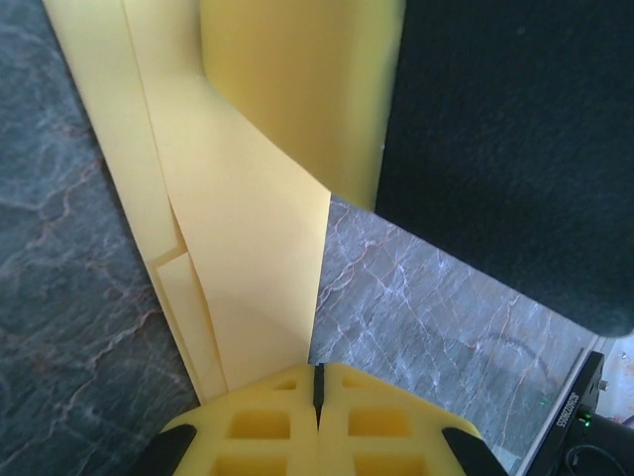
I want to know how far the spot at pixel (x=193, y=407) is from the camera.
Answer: 0.074 m.
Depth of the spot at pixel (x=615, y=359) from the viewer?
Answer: 0.492 m.
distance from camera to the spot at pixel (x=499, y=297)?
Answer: 0.179 m.
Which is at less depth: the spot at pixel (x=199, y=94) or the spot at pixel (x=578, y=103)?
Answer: The spot at pixel (x=578, y=103).
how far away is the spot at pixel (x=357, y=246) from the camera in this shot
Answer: 0.100 m.
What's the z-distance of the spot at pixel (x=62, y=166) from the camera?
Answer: 0.053 m.
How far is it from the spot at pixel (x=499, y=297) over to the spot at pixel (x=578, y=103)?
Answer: 0.164 m.
